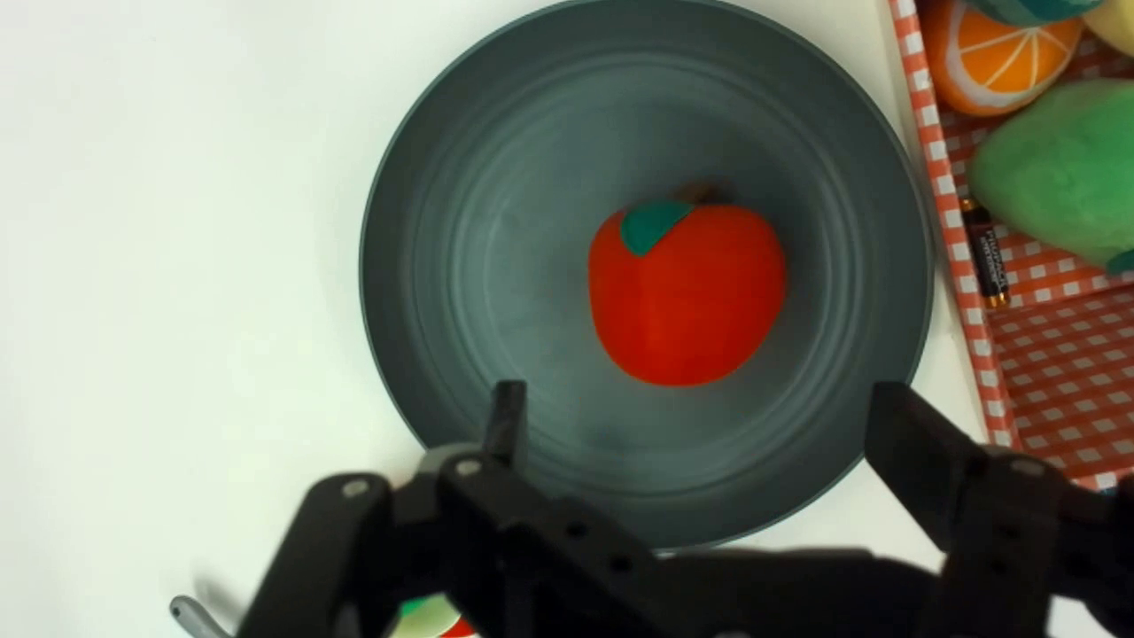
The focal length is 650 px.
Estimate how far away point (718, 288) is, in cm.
23.9
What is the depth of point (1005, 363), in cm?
26.8
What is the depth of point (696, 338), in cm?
24.3
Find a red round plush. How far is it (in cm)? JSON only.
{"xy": [683, 300], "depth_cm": 24.4}
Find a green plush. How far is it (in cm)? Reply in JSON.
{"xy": [1055, 168], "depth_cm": 22.9}
